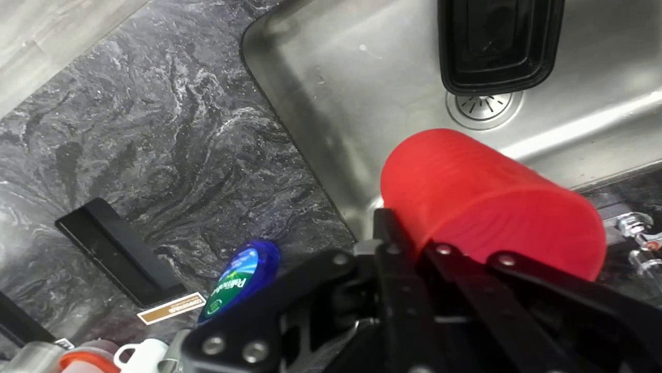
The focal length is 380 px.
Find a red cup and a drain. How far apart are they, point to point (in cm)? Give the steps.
Red cup: at (469, 201), depth ≈ 14.0 cm
Drain: at (481, 112), depth ≈ 63.3 cm
Offset in the image plane ≈ 24.0 cm
Depth offset = 63.3 − 14.0 = 49.3 cm
Distance = √(offset in the image plane² + depth offset²) = √(24.0² + 49.3²) = 54.8 cm
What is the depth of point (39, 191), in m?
0.694
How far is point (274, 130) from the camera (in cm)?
55.4
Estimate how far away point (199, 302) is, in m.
0.821
